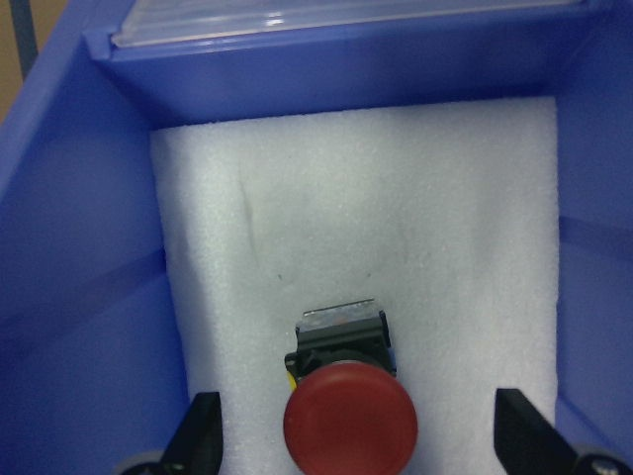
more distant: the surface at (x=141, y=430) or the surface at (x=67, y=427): surface at (x=141, y=430)
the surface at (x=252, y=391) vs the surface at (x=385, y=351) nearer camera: surface at (x=385, y=351)
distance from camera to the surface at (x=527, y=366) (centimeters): 20.6
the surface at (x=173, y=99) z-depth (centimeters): 18.0
